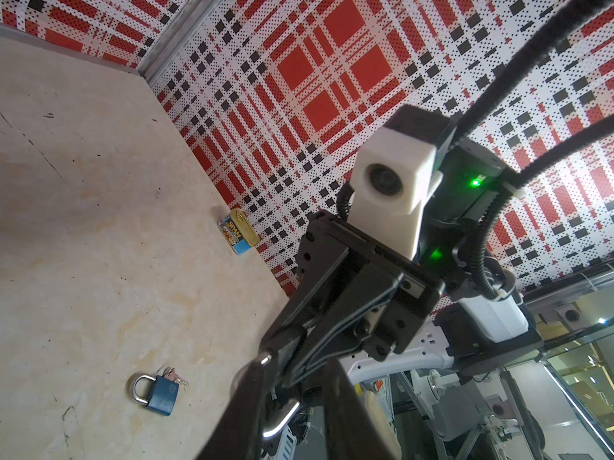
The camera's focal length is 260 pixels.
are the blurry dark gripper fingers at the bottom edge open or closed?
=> Open
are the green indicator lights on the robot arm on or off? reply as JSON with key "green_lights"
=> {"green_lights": "on"}
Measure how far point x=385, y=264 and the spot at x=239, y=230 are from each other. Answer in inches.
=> 19.6
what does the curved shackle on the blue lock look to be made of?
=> Shiny metal
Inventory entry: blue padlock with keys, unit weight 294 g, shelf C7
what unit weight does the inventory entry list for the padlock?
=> 294 g
